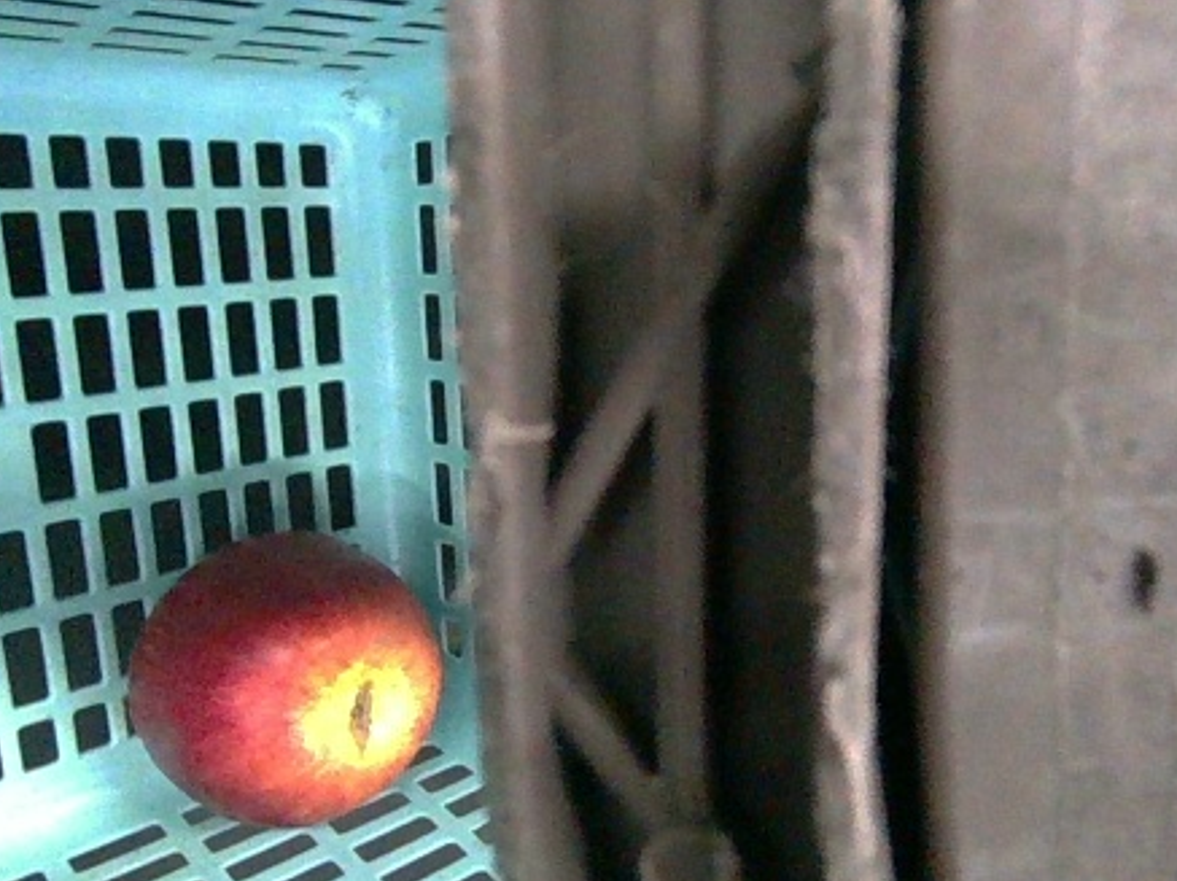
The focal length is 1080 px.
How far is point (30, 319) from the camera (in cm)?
26.4
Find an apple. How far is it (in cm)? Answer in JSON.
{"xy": [284, 682], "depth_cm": 25.3}
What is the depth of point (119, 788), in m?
0.30
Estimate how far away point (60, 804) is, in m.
0.29
